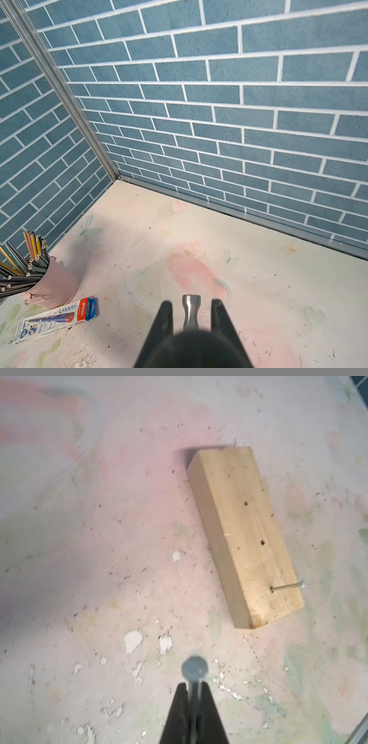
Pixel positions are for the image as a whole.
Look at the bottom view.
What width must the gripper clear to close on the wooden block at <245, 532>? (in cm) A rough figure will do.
About 9 cm, judging by the image.
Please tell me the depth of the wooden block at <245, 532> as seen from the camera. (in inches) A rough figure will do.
I'd say 10 in.
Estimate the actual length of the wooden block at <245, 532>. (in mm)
Probably 199 mm.
